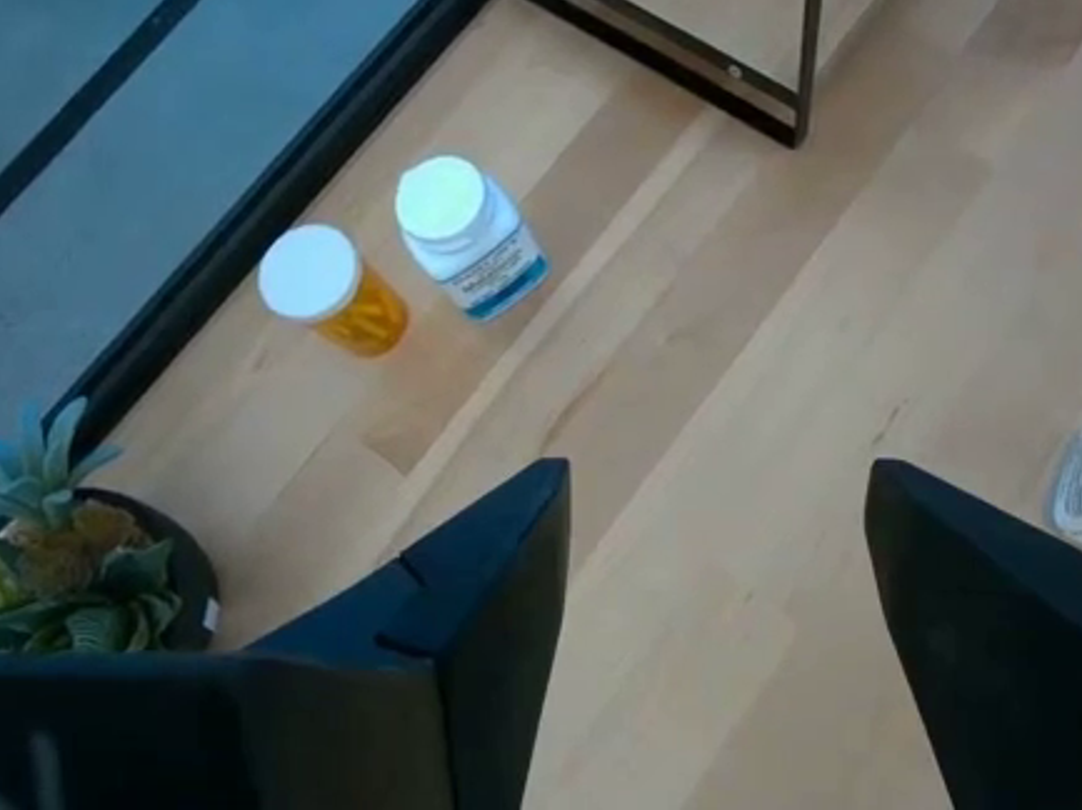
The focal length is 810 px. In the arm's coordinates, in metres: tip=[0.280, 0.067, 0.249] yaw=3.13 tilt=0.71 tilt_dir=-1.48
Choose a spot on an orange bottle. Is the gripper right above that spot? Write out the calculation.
Orange bottle: pixel (338, 288)
Spot straight below the gripper: (720, 621)
Offset right in the picture ≈ -0.161 m
Offset up in the picture ≈ 0.134 m
Picture right, in the arm's axes = (cos(yaw), sin(yaw)) = (cos(3.13), sin(3.13)) = (-1.000, 0.012)
Picture up, in the arm's axes = (-sin(yaw), cos(yaw)) = (-0.012, -1.000)
Move = offset right · picture right + offset up · picture up = -0.161 · (-1.000, 0.012) + 0.134 · (-0.012, -1.000) = (0.159, -0.136) m
New position = tip + move = (0.280, 0.067) + (0.159, -0.136) = (0.439, -0.069) m
Length of the move = √(0.159² + (-0.136)²) = 0.209 m
Lined up (within 0.02 m)? 0.209 ≥ 0.02, so no
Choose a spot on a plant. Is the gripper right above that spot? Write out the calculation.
Plant: pixel (41, 563)
Spot straight below the gripper: (720, 621)
Offset right in the picture ≈ -0.249 m
Offset up in the picture ≈ 0.015 m
Picture right, in the arm's axes = (cos(yaw), sin(yaw)) = (cos(3.13), sin(3.13)) = (-1.000, 0.012)
Picture up, in the arm's axes = (-sin(yaw), cos(yaw)) = (-0.012, -1.000)
Move = offset right · picture right + offset up · picture up = -0.249 · (-1.000, 0.012) + 0.015 · (-0.012, -1.000) = (0.249, -0.018) m
New position = tip + move = (0.280, 0.067) + (0.249, -0.018) = (0.529, 0.049) m
Length of the move = √(0.249² + (-0.018)²) = 0.250 m
Lined up (within 0.02 m)? 0.250 ≥ 0.02, so no
